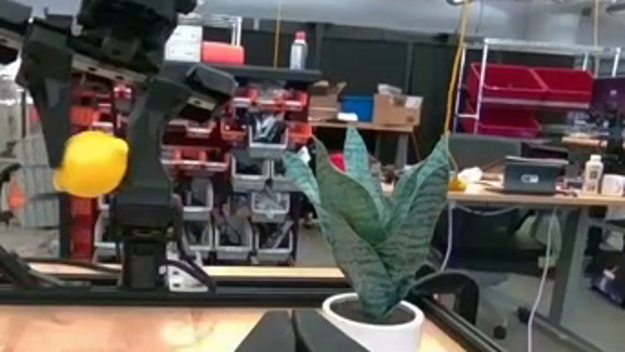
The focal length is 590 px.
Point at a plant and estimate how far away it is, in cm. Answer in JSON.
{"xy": [379, 228], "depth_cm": 49.5}
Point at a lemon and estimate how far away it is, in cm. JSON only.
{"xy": [92, 172], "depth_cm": 38.2}
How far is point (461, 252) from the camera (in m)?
2.863
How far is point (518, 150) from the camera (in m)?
3.048
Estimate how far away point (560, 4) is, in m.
4.977
